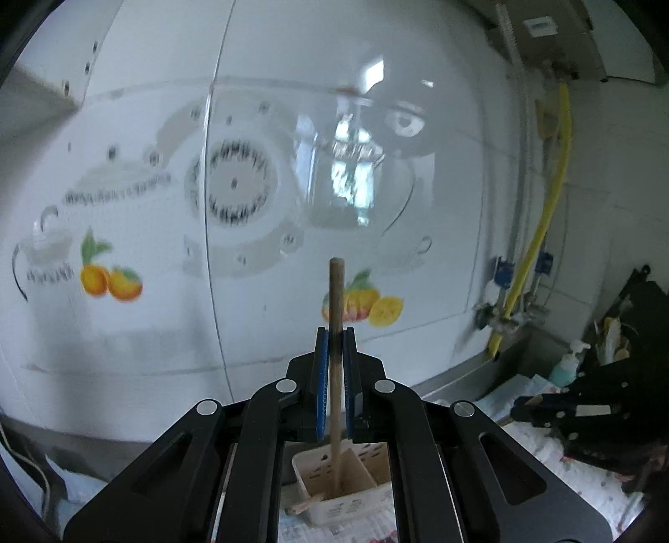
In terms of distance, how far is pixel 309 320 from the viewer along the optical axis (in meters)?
0.24

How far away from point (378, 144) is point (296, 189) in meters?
0.09

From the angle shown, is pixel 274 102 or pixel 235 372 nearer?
pixel 274 102

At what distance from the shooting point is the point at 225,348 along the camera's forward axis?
0.691ft

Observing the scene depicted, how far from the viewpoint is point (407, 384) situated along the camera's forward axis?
0.34 metres

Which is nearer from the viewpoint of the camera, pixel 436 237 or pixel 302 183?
pixel 302 183

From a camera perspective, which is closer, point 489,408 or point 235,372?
point 235,372

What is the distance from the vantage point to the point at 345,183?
21.7 centimetres

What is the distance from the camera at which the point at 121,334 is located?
6.40 inches

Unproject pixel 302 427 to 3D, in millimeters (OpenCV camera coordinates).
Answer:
(-10, 47, 66)

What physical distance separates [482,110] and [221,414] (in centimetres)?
41.0

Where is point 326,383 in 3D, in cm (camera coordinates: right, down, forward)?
(-0.4, 4.2, 8.9)

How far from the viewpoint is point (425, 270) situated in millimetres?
288

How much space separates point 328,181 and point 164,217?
13.8cm

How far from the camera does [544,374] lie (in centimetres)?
43.3

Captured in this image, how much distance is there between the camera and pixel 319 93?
182mm

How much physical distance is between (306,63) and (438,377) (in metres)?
0.44
